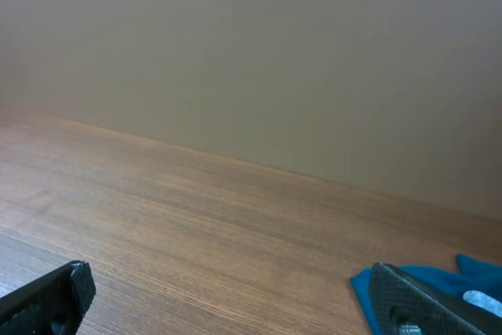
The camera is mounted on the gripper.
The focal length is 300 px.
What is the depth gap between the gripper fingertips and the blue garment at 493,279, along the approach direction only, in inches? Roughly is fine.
8 in.
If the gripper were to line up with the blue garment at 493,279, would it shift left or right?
Right.
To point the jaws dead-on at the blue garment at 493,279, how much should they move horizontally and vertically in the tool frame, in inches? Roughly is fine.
13 in right, 8 in down.
